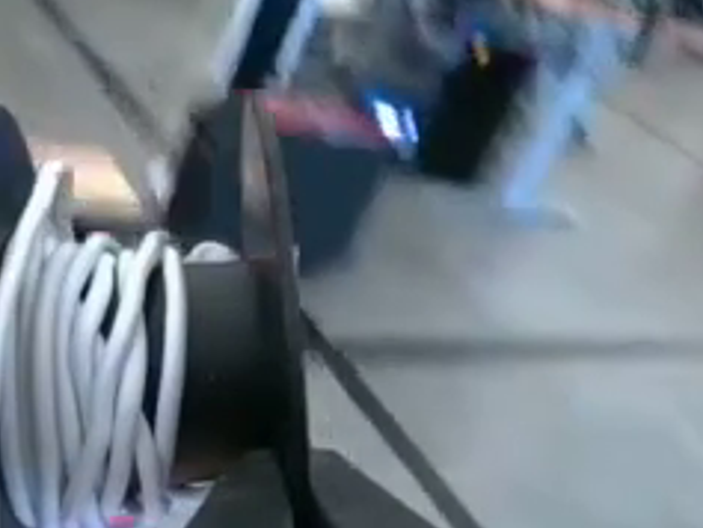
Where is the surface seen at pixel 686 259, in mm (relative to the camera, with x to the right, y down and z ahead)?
(1202, -7, 3729)

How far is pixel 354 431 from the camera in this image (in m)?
1.979

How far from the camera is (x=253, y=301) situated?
120mm

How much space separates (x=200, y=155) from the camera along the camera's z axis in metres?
2.129

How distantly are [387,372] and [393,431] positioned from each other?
224mm

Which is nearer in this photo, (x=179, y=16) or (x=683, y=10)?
(x=683, y=10)

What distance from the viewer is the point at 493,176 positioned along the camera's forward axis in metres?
3.573

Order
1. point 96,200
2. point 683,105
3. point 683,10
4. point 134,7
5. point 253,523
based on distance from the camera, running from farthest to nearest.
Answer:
point 683,105, point 134,7, point 683,10, point 96,200, point 253,523

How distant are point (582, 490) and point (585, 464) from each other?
3.97 inches

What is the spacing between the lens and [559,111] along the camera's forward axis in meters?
3.339

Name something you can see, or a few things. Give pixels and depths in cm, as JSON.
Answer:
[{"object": "small round black spool", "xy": [220, 354], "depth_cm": 11.6}]

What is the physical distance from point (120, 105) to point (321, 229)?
92.0 cm

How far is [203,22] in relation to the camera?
12.909 ft

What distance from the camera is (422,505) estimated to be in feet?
6.129

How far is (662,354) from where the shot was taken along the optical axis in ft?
9.676

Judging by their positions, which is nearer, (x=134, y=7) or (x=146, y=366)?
(x=146, y=366)

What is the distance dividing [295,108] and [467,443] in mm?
879

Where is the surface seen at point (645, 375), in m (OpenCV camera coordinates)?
(0.796, 0.314, 2.782)
